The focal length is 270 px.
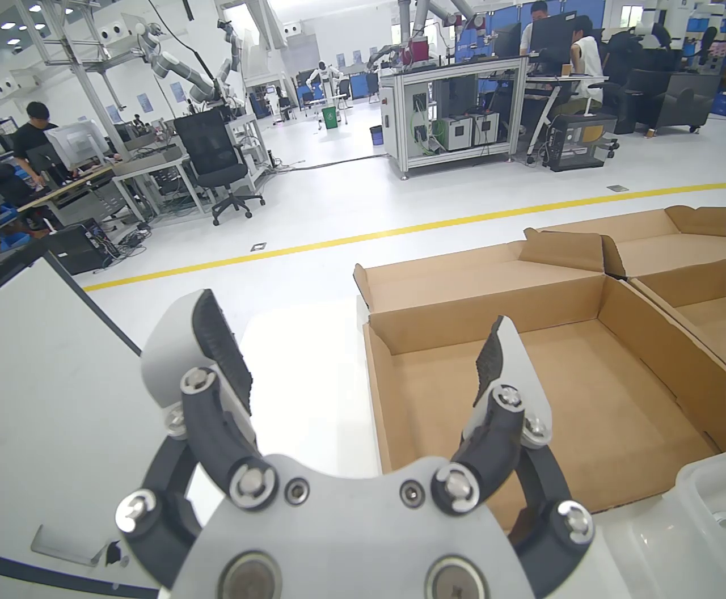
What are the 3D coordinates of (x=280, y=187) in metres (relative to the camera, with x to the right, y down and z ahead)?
(-0.912, -1.466, 3.410)

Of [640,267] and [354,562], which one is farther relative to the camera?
[640,267]

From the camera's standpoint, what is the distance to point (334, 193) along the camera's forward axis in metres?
2.920

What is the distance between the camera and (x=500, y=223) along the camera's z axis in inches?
76.10

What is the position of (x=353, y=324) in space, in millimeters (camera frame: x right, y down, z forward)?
(1, 35, 450)

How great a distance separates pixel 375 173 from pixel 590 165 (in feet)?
6.988

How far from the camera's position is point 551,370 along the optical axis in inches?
12.27

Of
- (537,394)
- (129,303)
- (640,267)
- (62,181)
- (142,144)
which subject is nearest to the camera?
(537,394)

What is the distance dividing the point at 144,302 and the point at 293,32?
618.0 cm

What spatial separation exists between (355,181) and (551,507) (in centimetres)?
331.4

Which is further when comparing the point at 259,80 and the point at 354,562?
the point at 259,80

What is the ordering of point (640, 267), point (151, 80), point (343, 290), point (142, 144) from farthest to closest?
point (151, 80), point (142, 144), point (343, 290), point (640, 267)

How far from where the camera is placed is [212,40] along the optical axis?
11.496 ft

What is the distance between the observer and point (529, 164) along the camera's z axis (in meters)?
2.706

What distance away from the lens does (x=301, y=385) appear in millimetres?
372

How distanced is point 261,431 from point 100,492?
0.287 m

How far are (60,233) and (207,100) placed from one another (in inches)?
82.84

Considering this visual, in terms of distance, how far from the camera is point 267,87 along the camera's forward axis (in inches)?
215.46

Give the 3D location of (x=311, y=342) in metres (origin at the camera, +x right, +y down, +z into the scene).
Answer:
(-0.065, 0.063, 0.429)

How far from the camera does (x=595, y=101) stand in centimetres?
241.3

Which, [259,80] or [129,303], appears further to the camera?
[259,80]

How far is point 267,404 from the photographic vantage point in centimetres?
35.4

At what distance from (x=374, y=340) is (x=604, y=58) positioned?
415.5 cm
